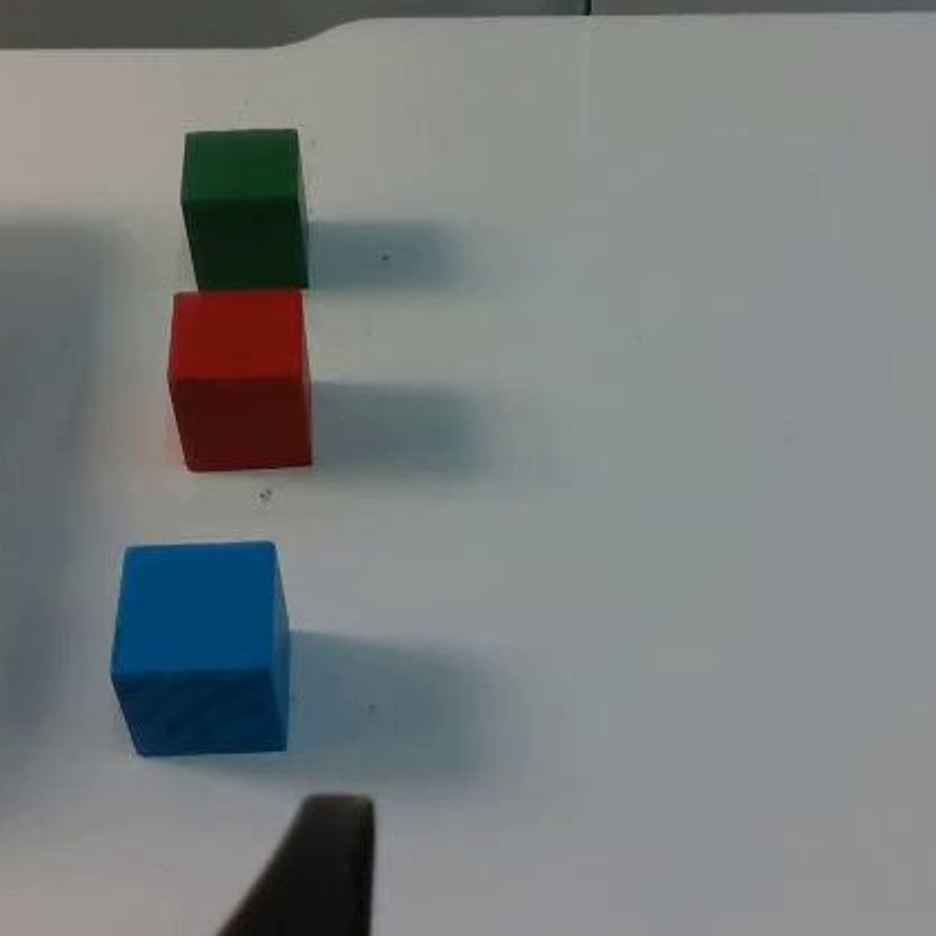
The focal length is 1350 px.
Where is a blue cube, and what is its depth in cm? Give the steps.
Position in the image: (203, 645)
Edge pixels: (200, 545), (200, 754)
Size in the image = 754 - 545 = 209 px
Actual size ~ 6.9 cm
Distance = focal length * actual size / size in the image = 1350 * 6.9 / 209 = 44.6 cm
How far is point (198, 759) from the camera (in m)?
0.451
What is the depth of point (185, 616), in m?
0.425
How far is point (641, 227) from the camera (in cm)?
63.9
